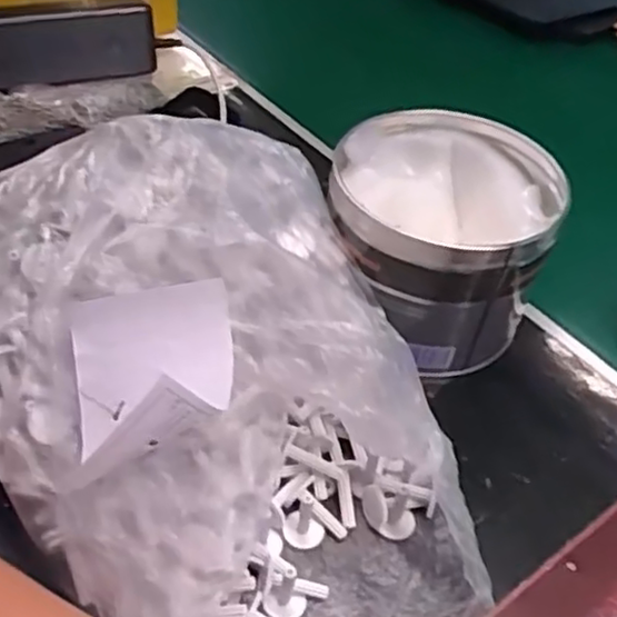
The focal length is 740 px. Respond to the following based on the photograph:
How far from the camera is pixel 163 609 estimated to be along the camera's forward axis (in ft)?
1.068

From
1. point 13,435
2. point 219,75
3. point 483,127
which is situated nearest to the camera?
point 13,435

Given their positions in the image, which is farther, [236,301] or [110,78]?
[110,78]

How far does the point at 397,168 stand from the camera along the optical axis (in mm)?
462

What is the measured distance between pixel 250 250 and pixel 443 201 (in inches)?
6.26

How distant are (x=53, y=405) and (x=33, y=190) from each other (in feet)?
0.365

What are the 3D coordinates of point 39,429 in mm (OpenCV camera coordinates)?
(-123, 56, 330)

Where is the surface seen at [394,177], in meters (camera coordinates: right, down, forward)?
(0.052, -0.080, 0.459)

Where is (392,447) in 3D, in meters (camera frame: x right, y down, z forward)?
(0.039, 0.064, 0.346)

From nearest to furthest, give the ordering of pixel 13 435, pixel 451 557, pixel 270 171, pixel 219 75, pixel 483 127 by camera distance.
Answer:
pixel 13 435
pixel 451 557
pixel 270 171
pixel 483 127
pixel 219 75

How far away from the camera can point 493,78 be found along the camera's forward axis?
89.3 cm

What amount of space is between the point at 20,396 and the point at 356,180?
0.759 ft

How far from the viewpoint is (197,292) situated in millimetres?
336

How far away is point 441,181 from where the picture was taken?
46.1 centimetres

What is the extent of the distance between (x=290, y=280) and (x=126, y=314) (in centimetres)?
8.4

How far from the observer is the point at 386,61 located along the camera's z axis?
1007 millimetres

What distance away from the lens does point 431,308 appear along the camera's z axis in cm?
40.7

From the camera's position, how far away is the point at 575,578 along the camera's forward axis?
364 mm

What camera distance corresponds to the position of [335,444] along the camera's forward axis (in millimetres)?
394

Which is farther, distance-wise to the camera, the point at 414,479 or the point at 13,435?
the point at 414,479

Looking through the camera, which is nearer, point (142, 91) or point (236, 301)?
point (236, 301)
